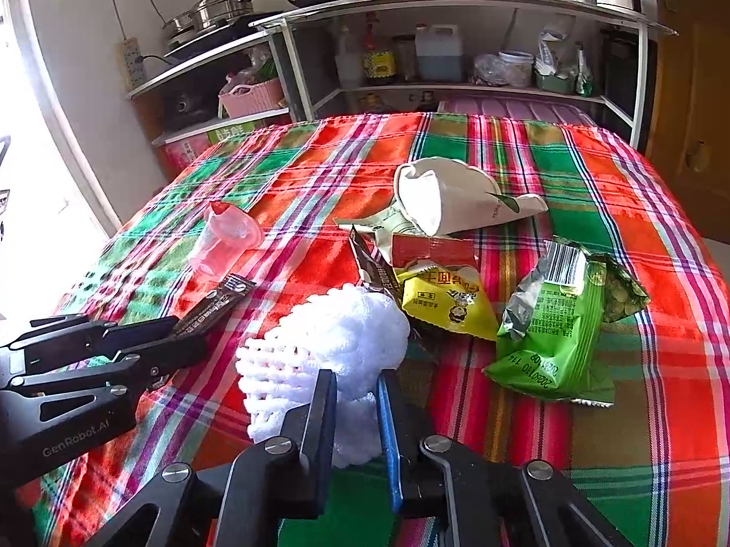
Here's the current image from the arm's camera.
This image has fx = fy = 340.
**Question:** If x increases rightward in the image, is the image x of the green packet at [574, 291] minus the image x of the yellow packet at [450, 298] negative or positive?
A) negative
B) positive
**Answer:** B

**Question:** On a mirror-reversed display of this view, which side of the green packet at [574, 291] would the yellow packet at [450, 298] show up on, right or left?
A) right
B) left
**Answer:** A

